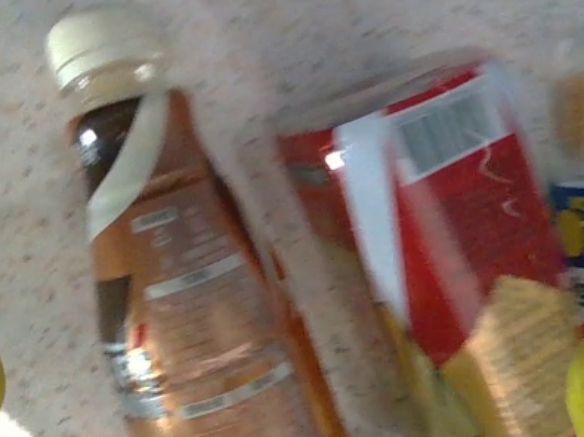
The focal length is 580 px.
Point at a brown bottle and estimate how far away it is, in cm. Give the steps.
Position in the image: (231, 415)
Edges: (97, 300), (255, 248)
Size in the image = √((255 - 97)² + (300 - 248)²) = 166 px
Actual size ≈ 4.4 cm
Distance = focal length × actual size / size in the image = 580 × 4.4 / 166 = 15.4 cm
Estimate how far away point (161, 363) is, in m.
0.14
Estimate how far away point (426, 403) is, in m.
0.17
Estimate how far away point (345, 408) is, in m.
0.21
